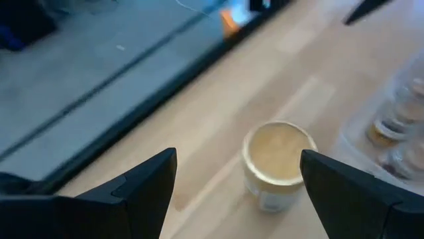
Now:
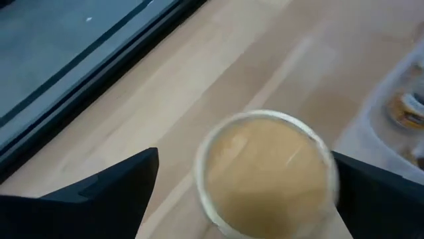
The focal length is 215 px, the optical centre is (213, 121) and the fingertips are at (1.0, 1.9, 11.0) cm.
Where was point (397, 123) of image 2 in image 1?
[374, 142]
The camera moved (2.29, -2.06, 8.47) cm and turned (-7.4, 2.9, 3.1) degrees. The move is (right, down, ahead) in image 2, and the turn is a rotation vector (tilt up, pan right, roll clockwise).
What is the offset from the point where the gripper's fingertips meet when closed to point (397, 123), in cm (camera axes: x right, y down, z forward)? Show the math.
Match in image 1: (374, 142)
Lens distortion: small
With the camera's turn undone = (374, 142) rotated by (7.4, -2.9, -3.1) degrees = (358, 106)
Disparity in x = 358 − 397 = -39 px
Pixels from centre = 358 − 213 = 145 px
Depth = (focal length × move right − pixels from centre × move ahead) / disparity = (215 × 2.29 − 145 × 8.47) / (-39) = (492.35 − 1228.15) / (-39) = -735.8 / (-39) = 18.9 cm
Right of the camera ≈ 16.4 cm
Down from the camera ≈ 0.2 cm
From the fingertips = (right, down, depth) − fingertips = (16.4, 0.2, 18.9) − (1.0, 1.9, 11.0) = (15.4, -1.7, 7.9) cm
Between the fingers? no
